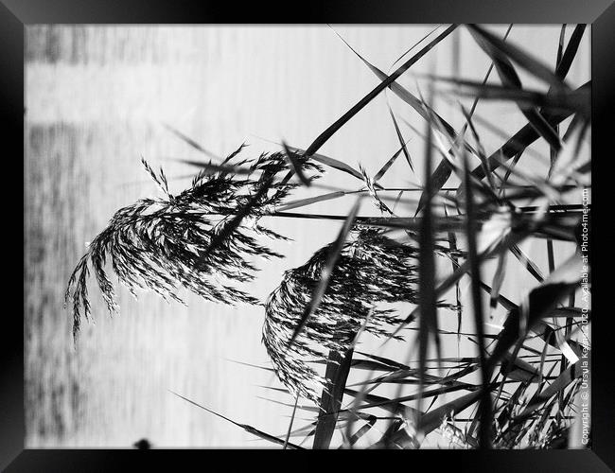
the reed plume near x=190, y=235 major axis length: 0.300 metres
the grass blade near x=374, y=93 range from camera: 0.711 metres
